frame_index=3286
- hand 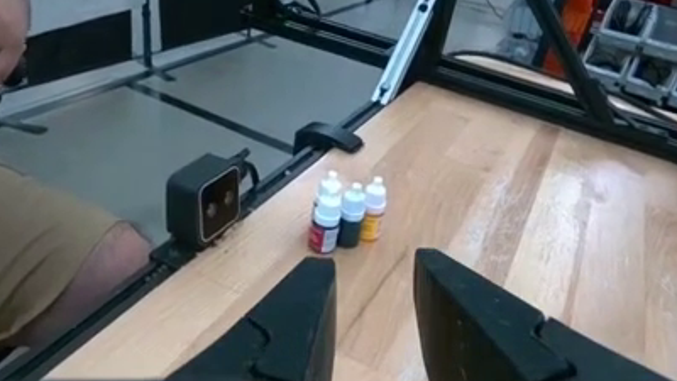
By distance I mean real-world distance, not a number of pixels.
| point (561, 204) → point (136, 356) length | 37.9 cm |
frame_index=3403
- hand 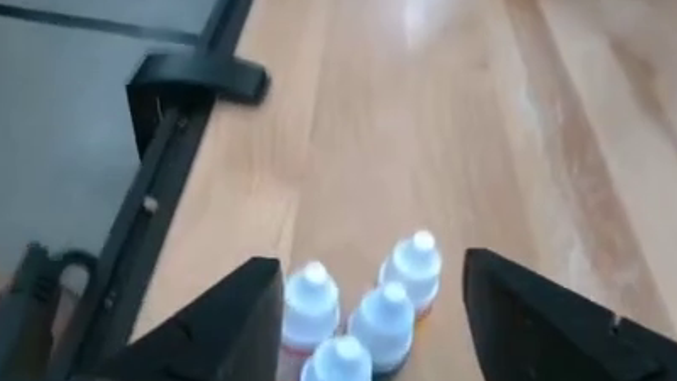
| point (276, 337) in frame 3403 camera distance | 9.5 cm |
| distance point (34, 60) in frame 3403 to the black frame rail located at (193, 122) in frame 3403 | 153.3 cm |
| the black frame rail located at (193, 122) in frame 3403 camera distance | 24.1 cm |
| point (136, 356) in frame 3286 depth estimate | 28.8 cm |
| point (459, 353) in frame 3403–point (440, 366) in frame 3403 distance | 0.9 cm |
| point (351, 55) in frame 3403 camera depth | 29.2 cm |
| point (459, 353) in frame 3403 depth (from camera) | 18.2 cm |
